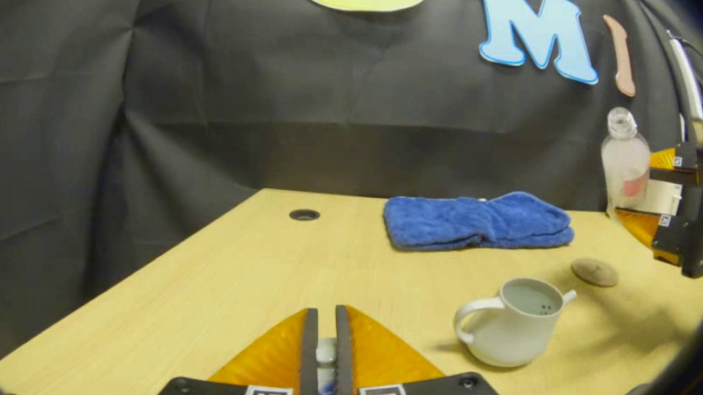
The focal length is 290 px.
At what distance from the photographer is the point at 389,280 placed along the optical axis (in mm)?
344

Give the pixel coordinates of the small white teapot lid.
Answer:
(328,351)

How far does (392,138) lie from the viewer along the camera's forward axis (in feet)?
2.05

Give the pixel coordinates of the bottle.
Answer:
[623, 163]

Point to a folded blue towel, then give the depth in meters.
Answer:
(476, 221), 0.442 meters

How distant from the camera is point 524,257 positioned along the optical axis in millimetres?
398

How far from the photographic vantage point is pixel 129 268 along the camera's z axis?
677 millimetres

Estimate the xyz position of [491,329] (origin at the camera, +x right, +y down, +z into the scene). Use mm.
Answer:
(118, 123, 189)

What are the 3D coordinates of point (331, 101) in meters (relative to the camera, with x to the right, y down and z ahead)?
(-0.041, -0.244, 0.598)

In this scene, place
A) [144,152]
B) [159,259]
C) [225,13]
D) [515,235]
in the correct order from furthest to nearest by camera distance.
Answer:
[144,152] → [225,13] → [515,235] → [159,259]

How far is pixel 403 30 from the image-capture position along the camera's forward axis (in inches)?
21.15

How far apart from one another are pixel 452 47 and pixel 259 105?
48.3 centimetres

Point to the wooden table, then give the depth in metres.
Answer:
[217,305], 0.250 metres

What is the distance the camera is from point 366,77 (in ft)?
1.90

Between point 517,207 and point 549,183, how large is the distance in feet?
0.72

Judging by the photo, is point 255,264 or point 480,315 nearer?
point 480,315

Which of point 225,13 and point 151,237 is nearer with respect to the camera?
point 225,13

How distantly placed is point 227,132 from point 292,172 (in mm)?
199

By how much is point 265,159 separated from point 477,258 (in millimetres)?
528

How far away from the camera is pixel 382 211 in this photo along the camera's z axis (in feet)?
1.97

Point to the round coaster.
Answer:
(595, 272)

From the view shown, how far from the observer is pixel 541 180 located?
63.4 centimetres
